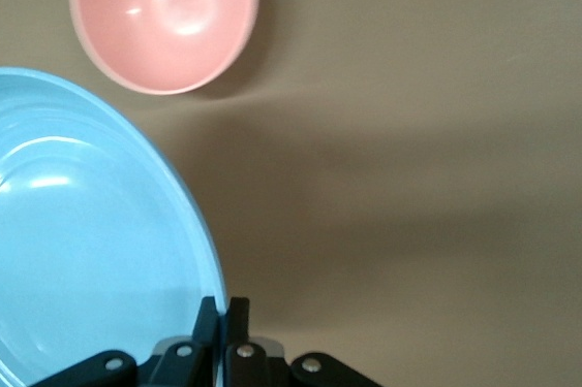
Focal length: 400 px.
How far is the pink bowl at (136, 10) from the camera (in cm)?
29.5
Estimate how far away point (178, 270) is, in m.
0.192
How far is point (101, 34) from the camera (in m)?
0.303
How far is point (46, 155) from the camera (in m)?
0.201
